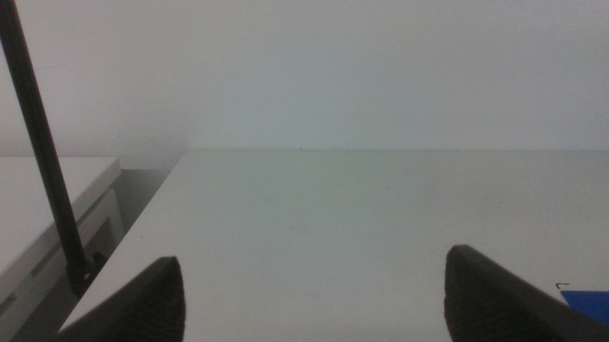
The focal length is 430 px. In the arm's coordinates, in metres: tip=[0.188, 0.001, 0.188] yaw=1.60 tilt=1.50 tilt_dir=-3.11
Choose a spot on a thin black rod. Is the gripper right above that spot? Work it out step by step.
Thin black rod: pixel (43, 151)
Spot straight below the gripper: below the picture
Error right in the picture ≈ -0.251 m
Error up in the picture ≈ 0.285 m
Picture right, in the arm's axes = (cos(yaw), sin(yaw)) = (cos(1.60), sin(1.60)) = (-0.029, 1.000)
Picture up, in the arm's axes = (-sin(yaw), cos(yaw)) = (-1.000, -0.029)
Move = error right × picture right + error up × picture up = -0.251 × (-0.029, 1.000) + 0.285 × (-1.000, -0.029) = (-0.278, -0.259) m
Target = tip + move = (0.188, 0.001) + (-0.278, -0.259) = (-0.090, -0.258) m
Distance to move = √((-0.278)² + (-0.259)²) = 0.380 m
Lined up (within 0.02 m)? 0.380 ≥ 0.02, so no
